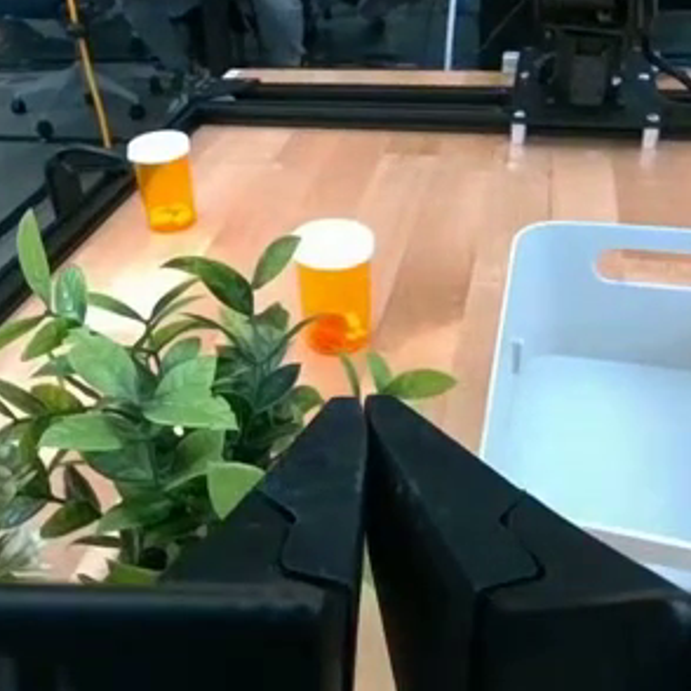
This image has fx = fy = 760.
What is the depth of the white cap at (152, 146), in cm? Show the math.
True span ≈ 4.3 cm
Edge pixels: (128, 146), (189, 146)
Apparent span = 189 - 128 = 61 px
Distance from the camera = focal length * true span / apparent span = 760 * 4.3 / 61 = 53.6 cm
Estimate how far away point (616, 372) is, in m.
0.38
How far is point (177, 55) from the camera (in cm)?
195.5
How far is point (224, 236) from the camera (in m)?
0.53
